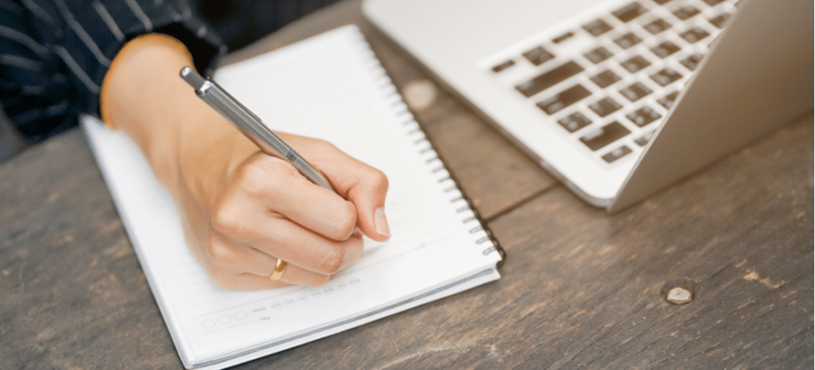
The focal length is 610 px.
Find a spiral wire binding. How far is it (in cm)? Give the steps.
Pixel: (431, 153)
Edges: (356, 37), (503, 264)
Apparent size = sqrt((503 - 356)**2 + (264 - 37)**2) = 270 px
Real size ~ 17.7 cm
Distance from the camera = focal length * real size / apparent size = 610 * 17.7 / 270 = 40.0 cm
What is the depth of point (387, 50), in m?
0.469
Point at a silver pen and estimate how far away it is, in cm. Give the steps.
Pixel: (251, 126)
Edges: (181, 68), (336, 191)
Apparent size = sqrt((336 - 181)**2 + (191 - 68)**2) = 198 px
Real size ~ 8.7 cm
Distance from the camera = focal length * real size / apparent size = 610 * 8.7 / 198 = 26.8 cm
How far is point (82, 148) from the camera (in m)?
0.421
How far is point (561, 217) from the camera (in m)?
0.363
